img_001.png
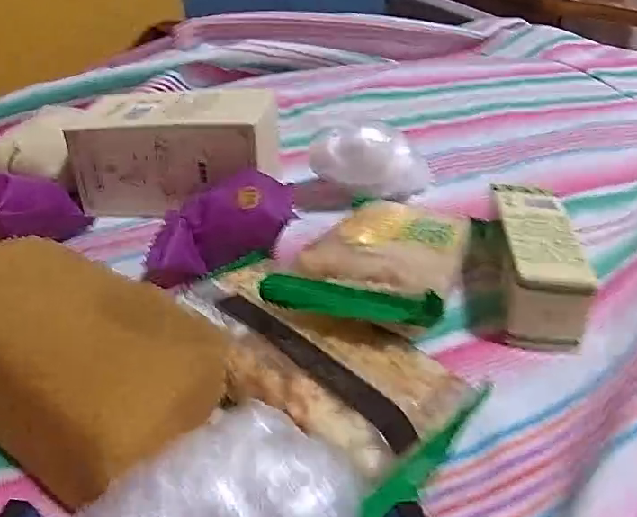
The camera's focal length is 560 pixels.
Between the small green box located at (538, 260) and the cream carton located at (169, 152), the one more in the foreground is the small green box.
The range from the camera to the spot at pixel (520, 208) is 21.1 centimetres.
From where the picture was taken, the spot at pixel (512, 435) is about 15.7 centimetres away.
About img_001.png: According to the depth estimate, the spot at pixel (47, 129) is 26.9 centimetres from the camera.
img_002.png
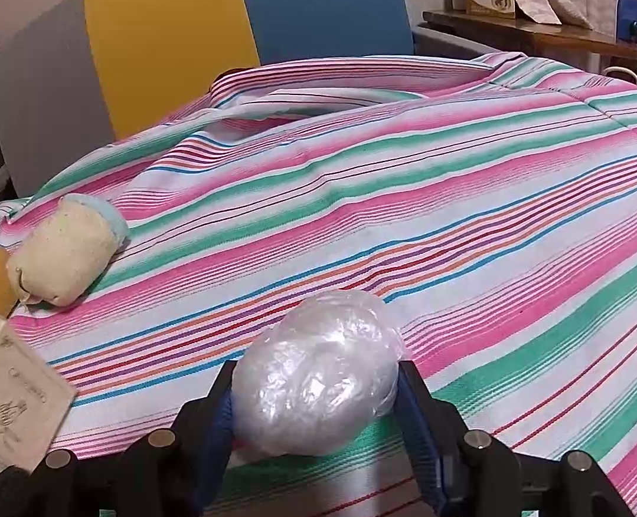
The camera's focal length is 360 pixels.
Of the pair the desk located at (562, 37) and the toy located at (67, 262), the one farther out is the desk.
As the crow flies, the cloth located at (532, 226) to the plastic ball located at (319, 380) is 14.9 centimetres.
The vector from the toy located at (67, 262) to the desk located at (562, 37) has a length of 96.1 centimetres.
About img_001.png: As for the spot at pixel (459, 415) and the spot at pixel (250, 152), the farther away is the spot at pixel (250, 152).
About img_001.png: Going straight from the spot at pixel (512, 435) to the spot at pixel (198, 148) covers 17.9 centimetres.
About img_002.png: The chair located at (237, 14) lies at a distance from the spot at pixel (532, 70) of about 61.0 centimetres.
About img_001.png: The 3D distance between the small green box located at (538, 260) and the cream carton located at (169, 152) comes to 16.6 centimetres.
